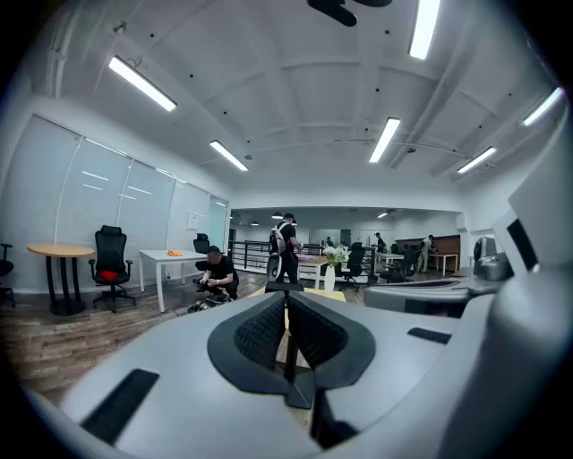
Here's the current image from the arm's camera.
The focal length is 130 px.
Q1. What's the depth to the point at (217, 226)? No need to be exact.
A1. 3.8 meters

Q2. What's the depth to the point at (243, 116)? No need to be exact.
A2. 2.3 meters

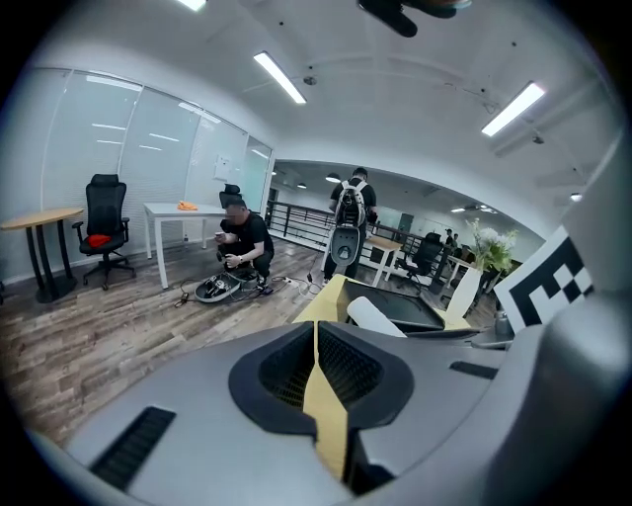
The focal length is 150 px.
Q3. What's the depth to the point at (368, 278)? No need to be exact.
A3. 2.4 meters

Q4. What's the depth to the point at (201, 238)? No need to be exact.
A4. 2.3 meters

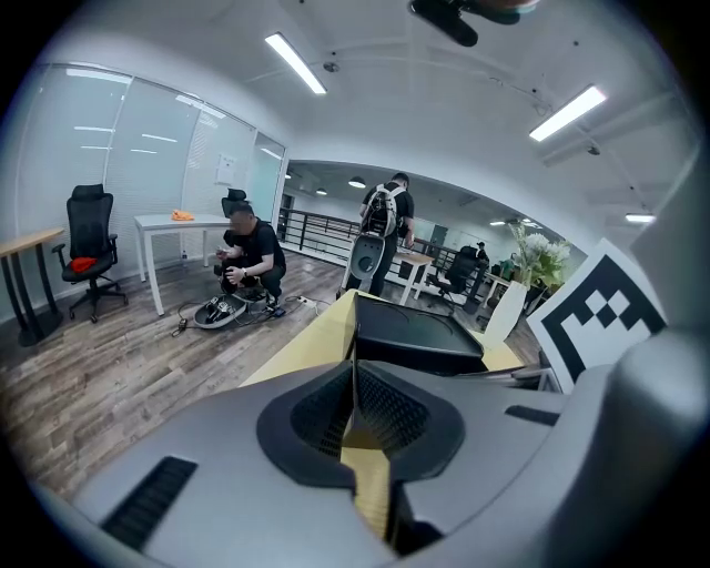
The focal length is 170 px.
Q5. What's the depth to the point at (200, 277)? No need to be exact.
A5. 1.5 meters

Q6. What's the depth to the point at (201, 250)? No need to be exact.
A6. 1.9 meters

